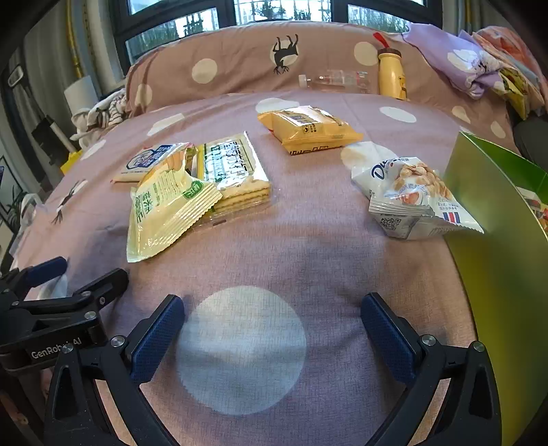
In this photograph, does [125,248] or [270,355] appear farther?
[125,248]

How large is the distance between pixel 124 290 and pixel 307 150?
0.197m

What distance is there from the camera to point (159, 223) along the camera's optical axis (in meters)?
0.132

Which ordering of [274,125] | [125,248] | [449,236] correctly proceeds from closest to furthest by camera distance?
[449,236]
[125,248]
[274,125]

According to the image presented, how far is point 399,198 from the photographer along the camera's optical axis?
0.319ft

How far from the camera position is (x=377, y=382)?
7.3 centimetres

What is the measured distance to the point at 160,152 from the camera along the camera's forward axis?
8.38 inches

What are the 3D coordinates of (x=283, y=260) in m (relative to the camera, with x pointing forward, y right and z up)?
(0.123, 0.006, -0.015)

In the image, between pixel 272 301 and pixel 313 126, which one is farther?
pixel 313 126

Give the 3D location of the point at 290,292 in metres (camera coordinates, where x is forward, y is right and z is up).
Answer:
(0.110, 0.010, -0.031)

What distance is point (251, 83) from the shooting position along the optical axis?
41.4cm

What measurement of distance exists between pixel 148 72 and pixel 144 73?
11 millimetres

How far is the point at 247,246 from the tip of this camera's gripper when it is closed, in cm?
3.3

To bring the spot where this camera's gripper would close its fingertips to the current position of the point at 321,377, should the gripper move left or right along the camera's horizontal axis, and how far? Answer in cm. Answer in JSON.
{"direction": "right", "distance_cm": 2.1}

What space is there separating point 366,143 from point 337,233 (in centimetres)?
13.7

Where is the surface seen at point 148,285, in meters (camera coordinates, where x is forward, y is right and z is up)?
(0.119, -0.082, -0.034)

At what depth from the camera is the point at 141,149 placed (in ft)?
0.789

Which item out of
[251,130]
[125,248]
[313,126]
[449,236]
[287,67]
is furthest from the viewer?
[287,67]

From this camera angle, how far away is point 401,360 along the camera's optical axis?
0.059m

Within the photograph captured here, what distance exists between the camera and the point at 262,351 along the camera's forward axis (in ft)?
0.299

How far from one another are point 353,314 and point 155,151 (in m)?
0.265

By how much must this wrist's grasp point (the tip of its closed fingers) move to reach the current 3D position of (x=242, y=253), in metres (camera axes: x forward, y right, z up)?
(0.000, -0.019, 0.025)

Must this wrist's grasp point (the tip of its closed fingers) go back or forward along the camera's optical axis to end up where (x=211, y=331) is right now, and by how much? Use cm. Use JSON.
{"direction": "back", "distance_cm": 3.0}

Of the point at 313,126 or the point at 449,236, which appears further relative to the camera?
the point at 313,126

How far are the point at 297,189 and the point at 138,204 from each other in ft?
0.418

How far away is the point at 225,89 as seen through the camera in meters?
0.423

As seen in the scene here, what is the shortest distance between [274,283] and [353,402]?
77mm
